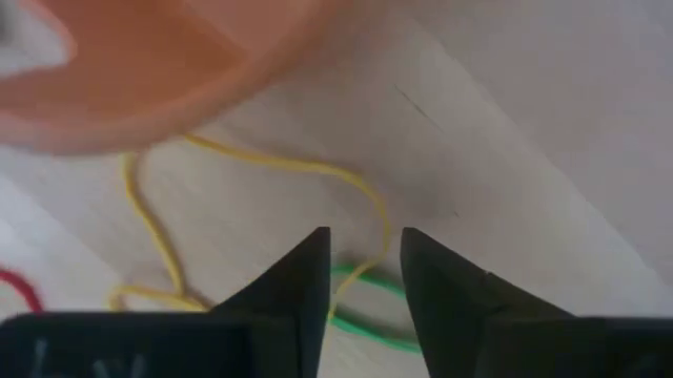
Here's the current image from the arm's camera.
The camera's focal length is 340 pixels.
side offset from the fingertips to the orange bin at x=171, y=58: left 0.060 meters
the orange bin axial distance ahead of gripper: 0.015 meters
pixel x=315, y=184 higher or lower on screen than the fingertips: higher
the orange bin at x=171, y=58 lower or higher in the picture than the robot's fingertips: higher
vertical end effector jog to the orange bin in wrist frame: up 0.056 meters
